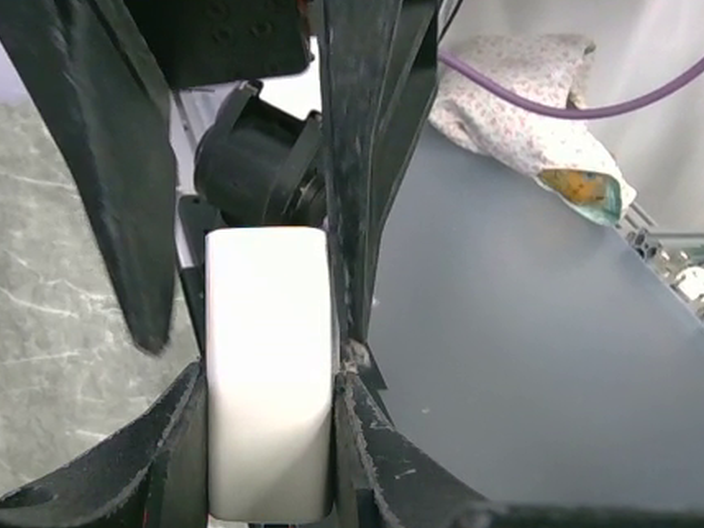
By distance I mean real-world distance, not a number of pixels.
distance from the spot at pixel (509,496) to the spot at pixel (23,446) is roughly 307 mm
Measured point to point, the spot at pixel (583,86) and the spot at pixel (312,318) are 740 mm apart.
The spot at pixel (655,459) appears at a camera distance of 498 mm.
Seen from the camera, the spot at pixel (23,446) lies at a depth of 347 mm.
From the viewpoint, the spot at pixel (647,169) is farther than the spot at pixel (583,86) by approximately 301 mm.
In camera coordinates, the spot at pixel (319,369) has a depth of 125 mm.
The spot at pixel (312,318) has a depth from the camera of 127 mm.
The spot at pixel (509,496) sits 426 mm from the camera.
